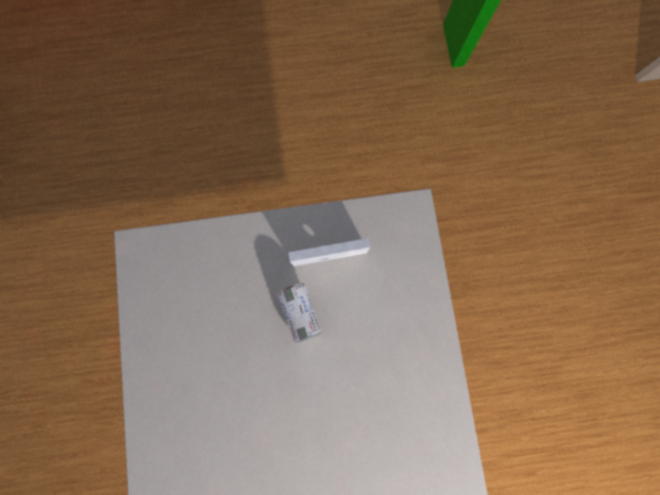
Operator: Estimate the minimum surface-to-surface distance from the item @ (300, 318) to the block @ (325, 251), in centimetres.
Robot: 4.6 centimeters
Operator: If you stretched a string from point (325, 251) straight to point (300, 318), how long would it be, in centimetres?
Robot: 15.6 centimeters
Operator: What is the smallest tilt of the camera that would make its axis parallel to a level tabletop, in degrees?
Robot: 81 degrees
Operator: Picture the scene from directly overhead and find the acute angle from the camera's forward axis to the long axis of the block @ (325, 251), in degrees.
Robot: 80 degrees
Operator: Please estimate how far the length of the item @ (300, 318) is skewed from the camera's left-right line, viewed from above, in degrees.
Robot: 70 degrees
